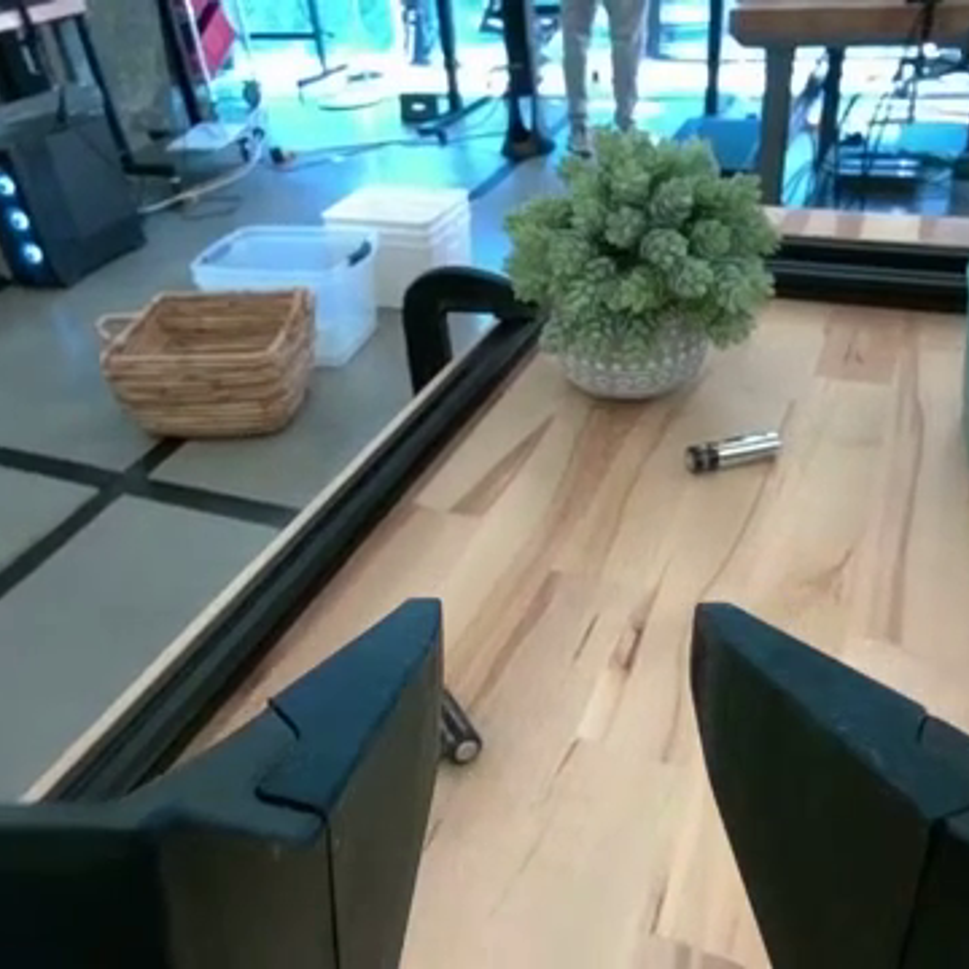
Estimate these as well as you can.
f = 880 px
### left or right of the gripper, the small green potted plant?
From what I can see, right.

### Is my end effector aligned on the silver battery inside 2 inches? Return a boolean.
false

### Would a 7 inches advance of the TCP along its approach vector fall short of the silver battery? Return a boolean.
true

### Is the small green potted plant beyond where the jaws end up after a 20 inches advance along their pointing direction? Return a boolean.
false

